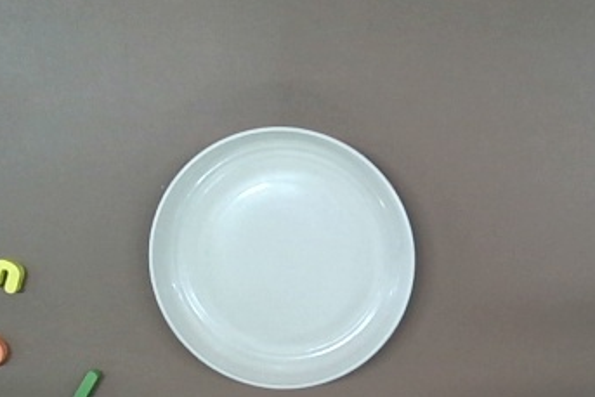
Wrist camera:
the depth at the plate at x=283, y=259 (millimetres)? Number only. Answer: 524
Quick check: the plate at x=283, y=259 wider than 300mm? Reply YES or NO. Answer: NO
